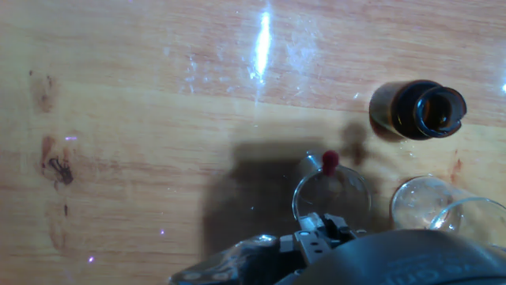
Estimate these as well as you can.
> Tell me how far it is between the red bulb at column 330, row 157 and the dark bottle at column 419, row 108.
approximately 128 mm
> With the gripper opened to 70 mm, will the dark bottle fit between the fingers?
yep
> depth of the red bulb
approximately 404 mm
> Which is farther from the spot the photo was taken from, the cup at column 432, row 206 or the dark bottle?
the cup
